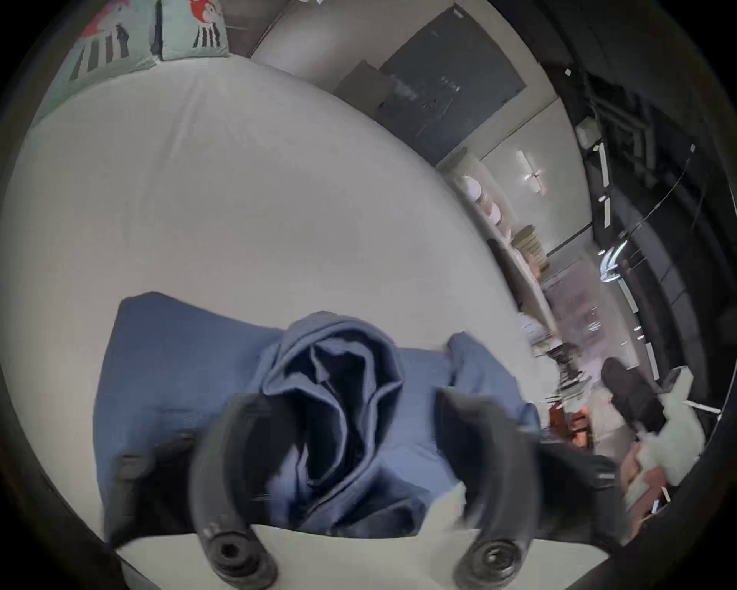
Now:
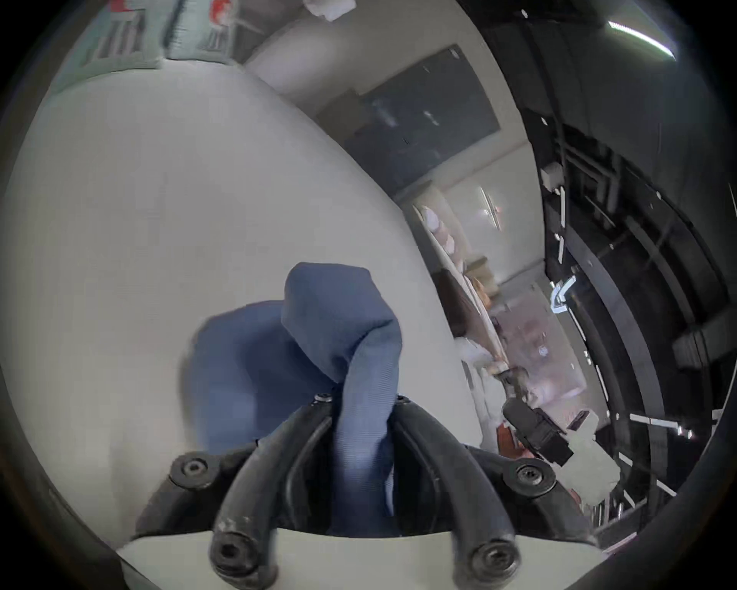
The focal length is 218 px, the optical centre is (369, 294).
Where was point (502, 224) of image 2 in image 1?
[546, 188]
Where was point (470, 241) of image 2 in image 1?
[515, 209]
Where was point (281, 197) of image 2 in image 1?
[314, 148]
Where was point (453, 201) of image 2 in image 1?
[493, 167]
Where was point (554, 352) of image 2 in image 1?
[606, 327]
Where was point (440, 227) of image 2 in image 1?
[482, 196]
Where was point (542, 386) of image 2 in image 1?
[593, 365]
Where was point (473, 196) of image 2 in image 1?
[512, 160]
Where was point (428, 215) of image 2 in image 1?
[470, 184]
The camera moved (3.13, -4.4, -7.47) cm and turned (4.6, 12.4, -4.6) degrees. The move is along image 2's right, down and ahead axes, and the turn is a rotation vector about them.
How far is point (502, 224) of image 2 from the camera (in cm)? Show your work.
Match in image 1: (546, 188)
Lens distortion: too large to triangulate
Depth by eye ≈ 365.6 cm
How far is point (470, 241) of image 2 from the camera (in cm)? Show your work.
Match in image 1: (515, 209)
Lens distortion: too large to triangulate
Depth by eye ≈ 396.4 cm
